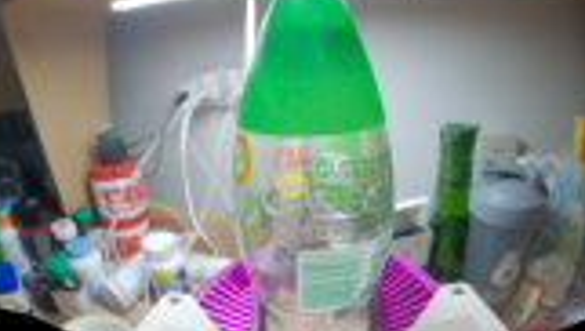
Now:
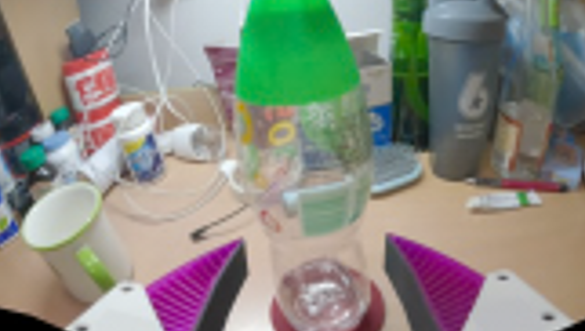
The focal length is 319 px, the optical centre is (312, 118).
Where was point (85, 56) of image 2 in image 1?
[114, 166]
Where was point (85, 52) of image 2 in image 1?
[114, 161]
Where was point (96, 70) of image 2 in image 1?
[125, 184]
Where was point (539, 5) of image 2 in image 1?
[579, 177]
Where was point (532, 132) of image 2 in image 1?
[553, 288]
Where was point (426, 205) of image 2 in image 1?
out of view
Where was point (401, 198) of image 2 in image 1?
out of view
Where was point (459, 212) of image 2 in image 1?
out of view
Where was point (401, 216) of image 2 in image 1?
out of view
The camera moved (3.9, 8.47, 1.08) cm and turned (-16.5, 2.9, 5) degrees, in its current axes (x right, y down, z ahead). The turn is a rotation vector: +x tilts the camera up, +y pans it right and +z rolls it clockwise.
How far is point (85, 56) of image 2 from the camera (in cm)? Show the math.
Match in image 1: (114, 166)
Lens distortion: too large to triangulate
Depth ≈ 42.9 cm
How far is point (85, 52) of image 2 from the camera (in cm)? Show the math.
Match in image 1: (114, 161)
Lens distortion: too large to triangulate
Depth ≈ 42.9 cm
